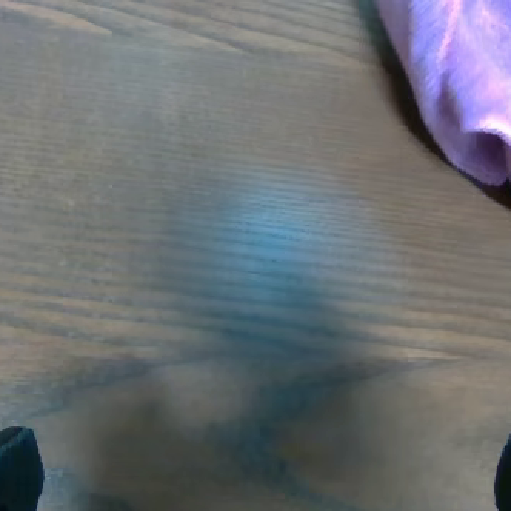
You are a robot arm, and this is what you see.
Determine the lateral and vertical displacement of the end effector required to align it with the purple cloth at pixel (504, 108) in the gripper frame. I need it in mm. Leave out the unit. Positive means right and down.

[+126, -37]

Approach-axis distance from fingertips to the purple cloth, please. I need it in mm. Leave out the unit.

203

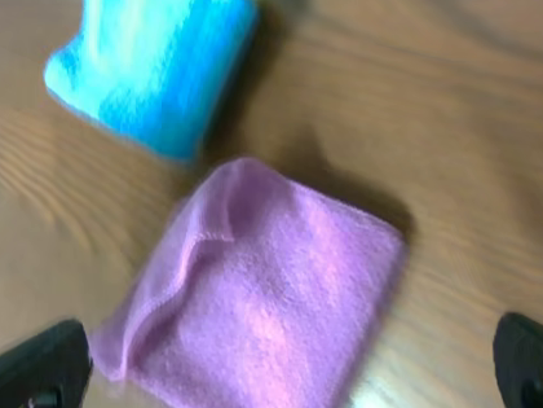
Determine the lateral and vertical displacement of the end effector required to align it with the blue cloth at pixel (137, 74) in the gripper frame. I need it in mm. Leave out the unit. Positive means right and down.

[-102, -26]

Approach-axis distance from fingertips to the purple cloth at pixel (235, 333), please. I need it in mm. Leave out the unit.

100

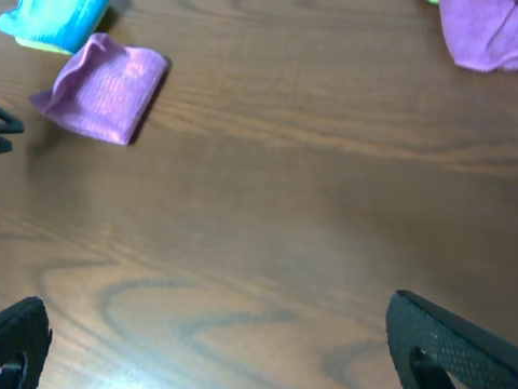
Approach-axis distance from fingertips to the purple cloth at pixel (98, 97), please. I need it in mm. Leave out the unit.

398

